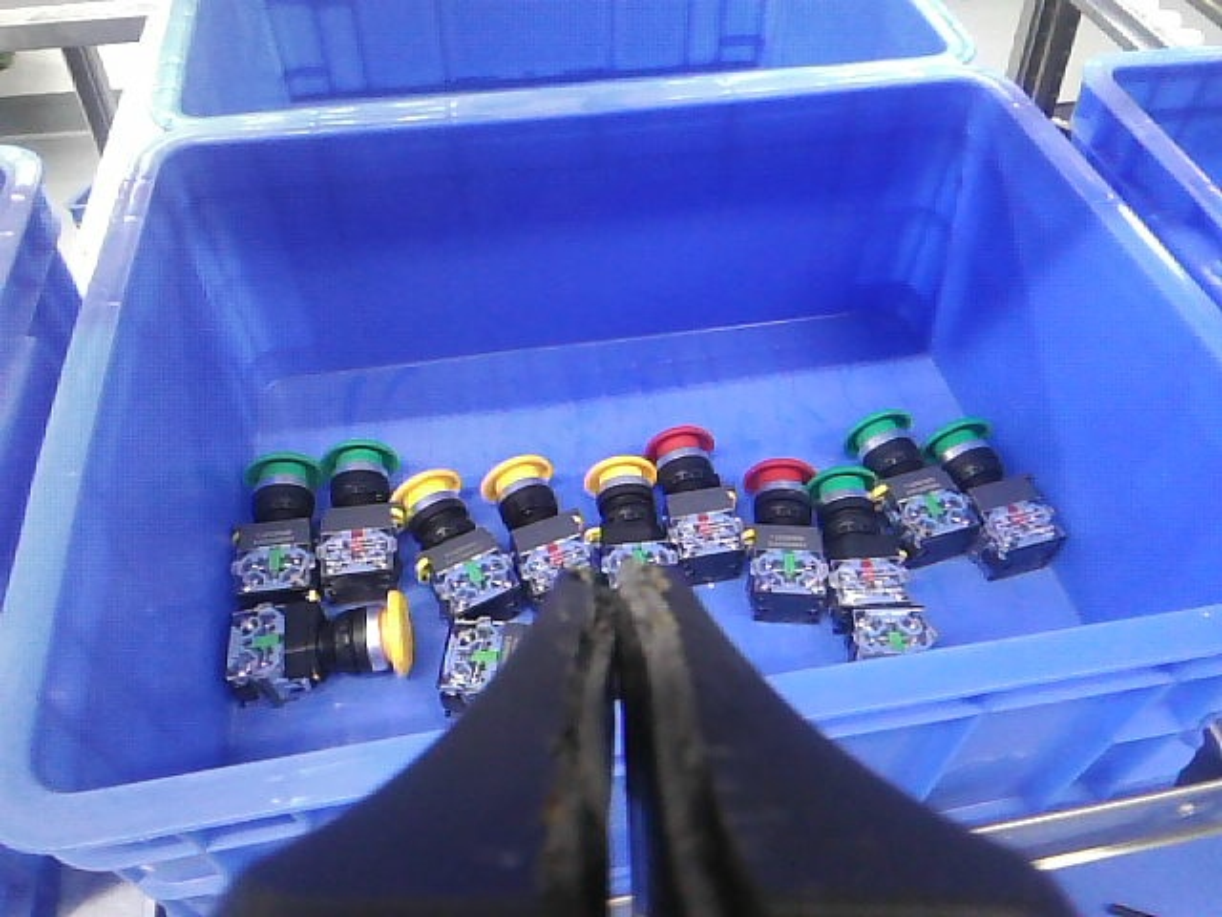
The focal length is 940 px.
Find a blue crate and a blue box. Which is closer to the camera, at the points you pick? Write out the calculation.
Blue crate: pixel (235, 56), depth ≈ 59.6 cm
Blue box: pixel (1148, 119), depth ≈ 45.8 cm
Comparison: 45.8 < 59.6
Closer to the camera: blue box
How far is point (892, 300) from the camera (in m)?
0.587
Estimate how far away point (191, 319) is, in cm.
43.6
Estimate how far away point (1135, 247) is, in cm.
39.5
